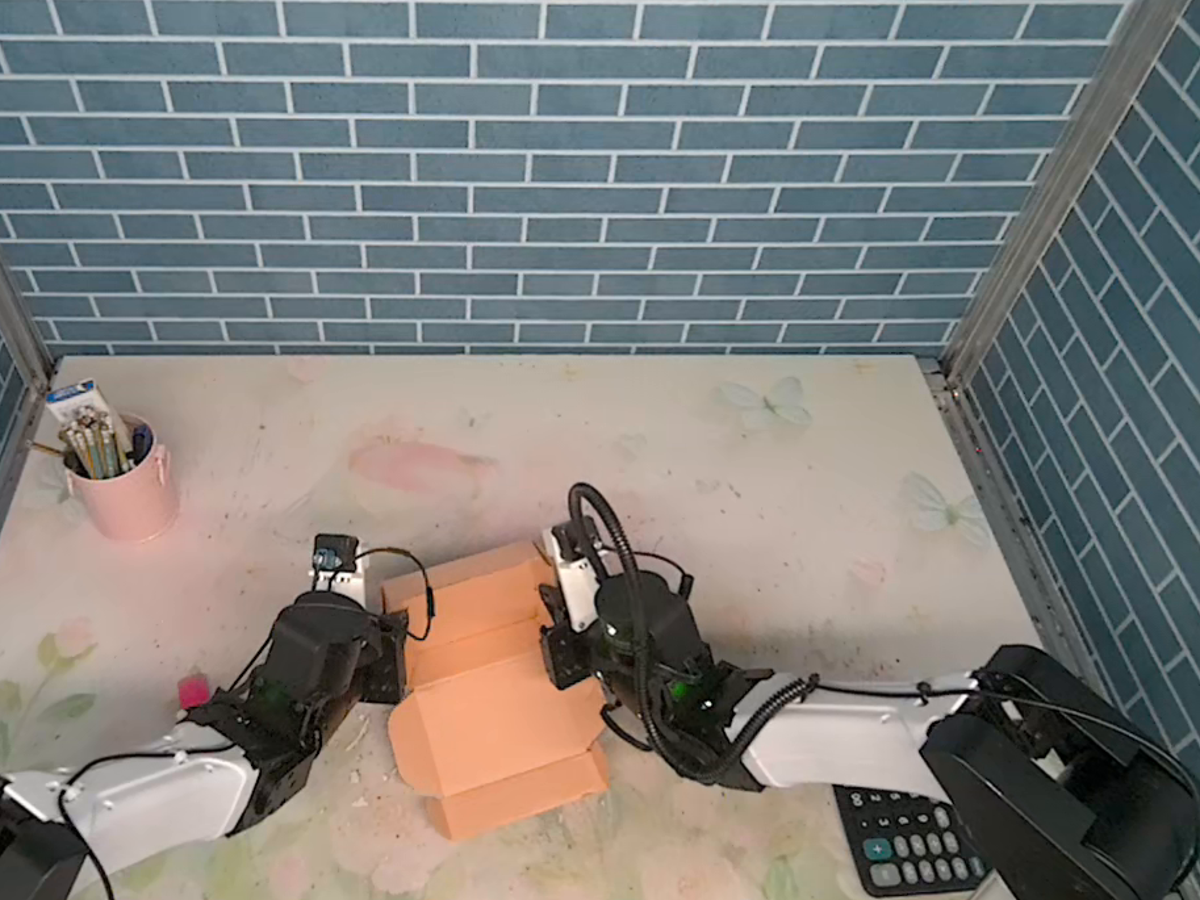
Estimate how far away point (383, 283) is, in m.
1.173
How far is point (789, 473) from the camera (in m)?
1.136
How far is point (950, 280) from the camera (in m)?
1.182
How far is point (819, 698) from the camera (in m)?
0.618
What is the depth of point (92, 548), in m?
1.067
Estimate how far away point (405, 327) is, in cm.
123.4
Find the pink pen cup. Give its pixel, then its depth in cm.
(147, 494), 101.2 cm
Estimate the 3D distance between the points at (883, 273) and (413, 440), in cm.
60.4
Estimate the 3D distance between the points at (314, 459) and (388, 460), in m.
0.088
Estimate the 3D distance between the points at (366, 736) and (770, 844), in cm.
38.0
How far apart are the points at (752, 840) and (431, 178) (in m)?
0.736
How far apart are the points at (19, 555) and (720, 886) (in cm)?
80.0
